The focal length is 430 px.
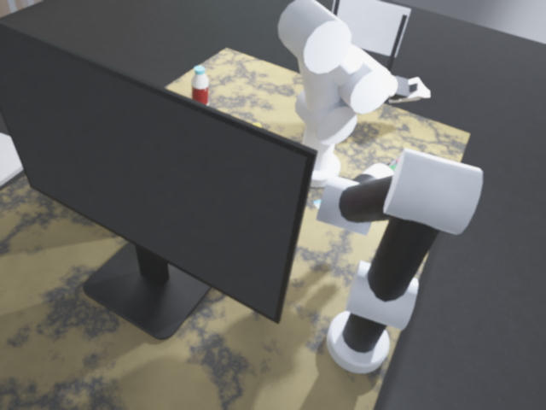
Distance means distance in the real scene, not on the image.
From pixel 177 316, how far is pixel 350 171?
64.1 cm

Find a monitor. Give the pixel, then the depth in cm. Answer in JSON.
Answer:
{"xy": [157, 183], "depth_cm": 63.9}

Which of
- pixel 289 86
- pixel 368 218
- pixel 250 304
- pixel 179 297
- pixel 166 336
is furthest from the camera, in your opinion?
pixel 289 86

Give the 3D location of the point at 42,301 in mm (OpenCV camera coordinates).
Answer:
(-448, 188, 831)

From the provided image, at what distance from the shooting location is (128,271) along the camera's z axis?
0.889 m

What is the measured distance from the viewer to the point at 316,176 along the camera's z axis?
112.9cm

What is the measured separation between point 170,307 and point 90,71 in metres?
0.469

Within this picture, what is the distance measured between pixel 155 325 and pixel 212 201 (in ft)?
1.124

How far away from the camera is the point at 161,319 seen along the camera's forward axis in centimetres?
81.9

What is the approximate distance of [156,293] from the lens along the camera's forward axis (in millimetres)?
859

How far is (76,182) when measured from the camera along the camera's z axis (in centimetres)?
76.3

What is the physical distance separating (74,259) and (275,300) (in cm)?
49.0

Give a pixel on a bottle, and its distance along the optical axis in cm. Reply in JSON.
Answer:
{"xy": [200, 85], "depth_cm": 129.5}

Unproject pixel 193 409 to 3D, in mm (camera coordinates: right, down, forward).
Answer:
(-134, 343, 720)

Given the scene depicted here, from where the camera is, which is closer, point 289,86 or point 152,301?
point 152,301

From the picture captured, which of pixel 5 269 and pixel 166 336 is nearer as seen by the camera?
pixel 166 336

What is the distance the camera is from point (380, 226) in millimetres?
1071

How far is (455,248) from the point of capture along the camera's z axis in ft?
7.393

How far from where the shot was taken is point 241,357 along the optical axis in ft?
2.601
